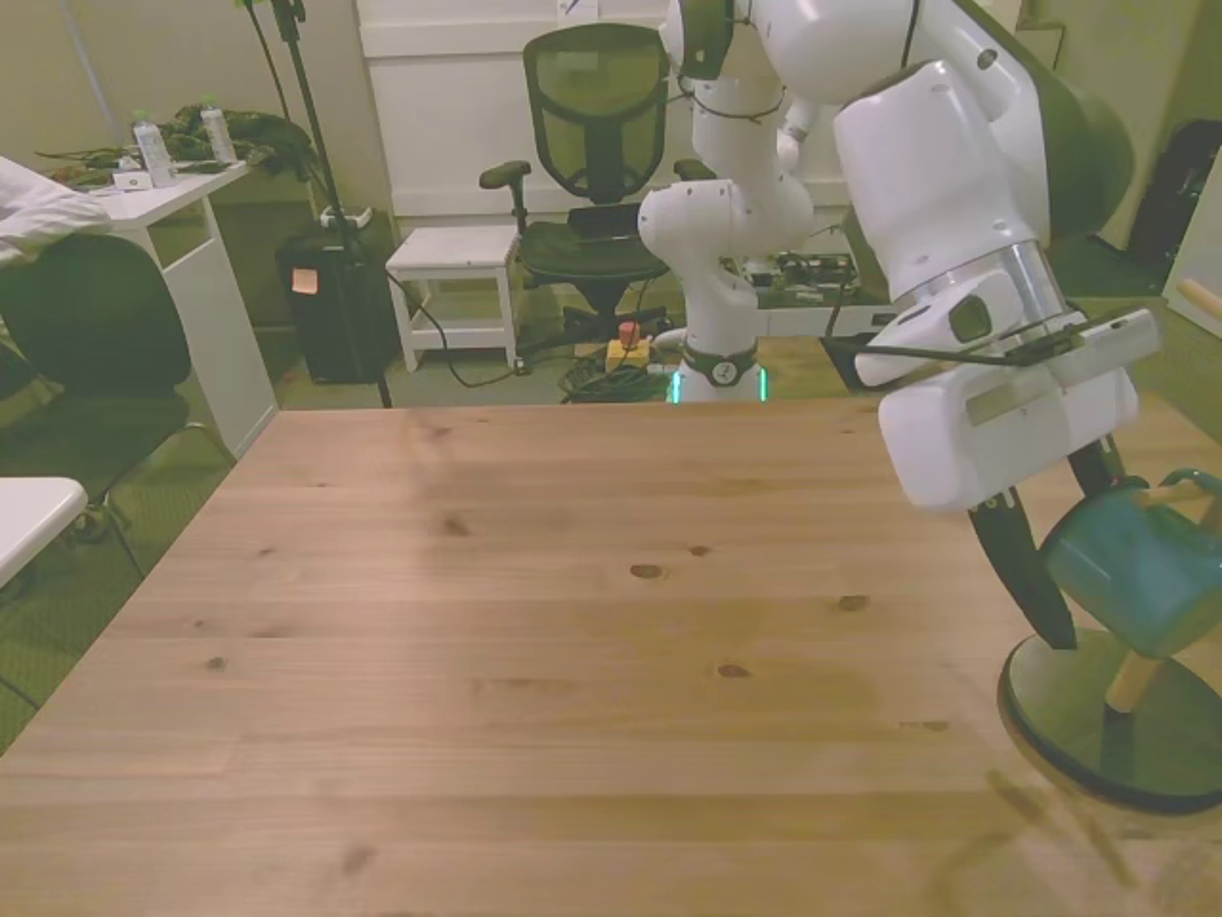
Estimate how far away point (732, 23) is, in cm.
74.6
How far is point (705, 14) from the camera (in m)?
0.740
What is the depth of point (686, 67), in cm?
79.1
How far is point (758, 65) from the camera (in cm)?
78.8
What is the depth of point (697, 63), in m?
0.779
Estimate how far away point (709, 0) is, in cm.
73.6
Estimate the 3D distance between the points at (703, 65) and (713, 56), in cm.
1.6
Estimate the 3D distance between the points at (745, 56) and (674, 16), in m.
0.082
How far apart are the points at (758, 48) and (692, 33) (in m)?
0.071
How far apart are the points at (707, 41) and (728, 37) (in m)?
0.022
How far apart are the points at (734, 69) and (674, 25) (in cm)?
7.5
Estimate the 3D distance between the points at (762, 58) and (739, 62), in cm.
2.4
